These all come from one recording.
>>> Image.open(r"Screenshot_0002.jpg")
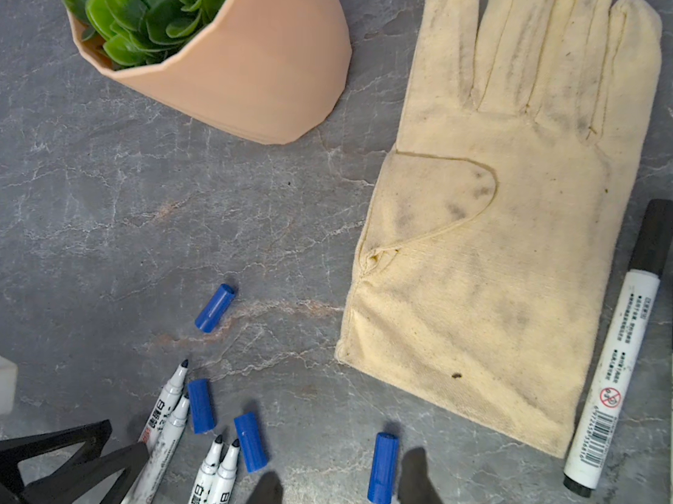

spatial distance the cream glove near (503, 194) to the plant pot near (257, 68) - 14.6 centimetres
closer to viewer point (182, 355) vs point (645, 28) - point (645, 28)
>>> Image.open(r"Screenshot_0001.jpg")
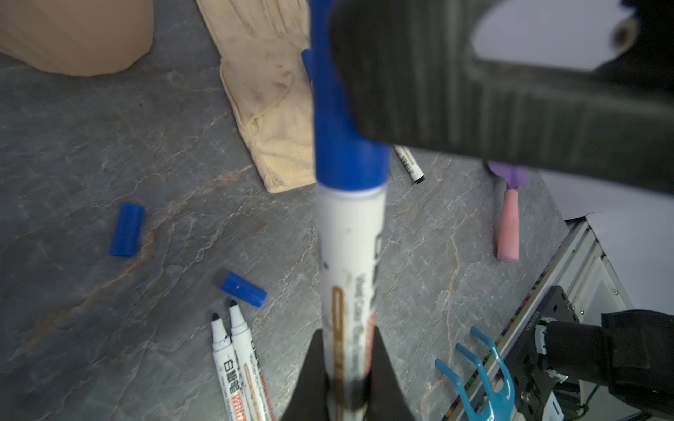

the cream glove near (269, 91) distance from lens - 24.1 centimetres
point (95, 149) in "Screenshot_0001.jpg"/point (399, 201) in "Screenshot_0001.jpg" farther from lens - point (399, 201) in "Screenshot_0001.jpg"
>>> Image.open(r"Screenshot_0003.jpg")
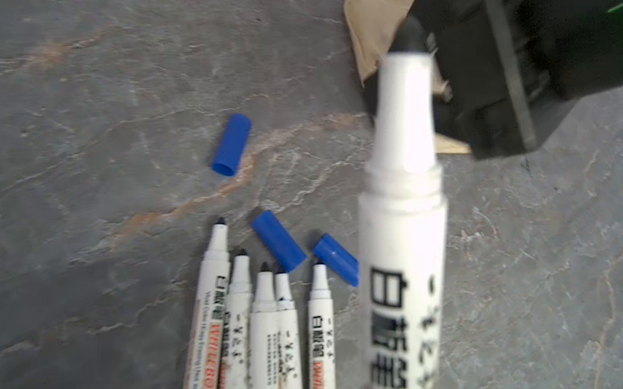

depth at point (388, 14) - 31.2 centimetres
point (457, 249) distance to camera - 26.1 centimetres
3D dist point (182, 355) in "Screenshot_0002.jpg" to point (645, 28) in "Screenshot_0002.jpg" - 34.6 centimetres
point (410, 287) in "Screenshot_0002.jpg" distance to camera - 24.1 centimetres
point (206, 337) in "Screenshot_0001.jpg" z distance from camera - 17.8 centimetres
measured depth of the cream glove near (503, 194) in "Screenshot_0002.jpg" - 22.7 centimetres
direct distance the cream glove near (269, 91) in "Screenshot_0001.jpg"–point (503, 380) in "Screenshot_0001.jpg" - 40.9 centimetres
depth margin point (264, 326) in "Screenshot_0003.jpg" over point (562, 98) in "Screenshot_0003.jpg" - 7.1 centimetres
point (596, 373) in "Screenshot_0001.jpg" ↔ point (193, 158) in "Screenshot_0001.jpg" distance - 46.2 centimetres
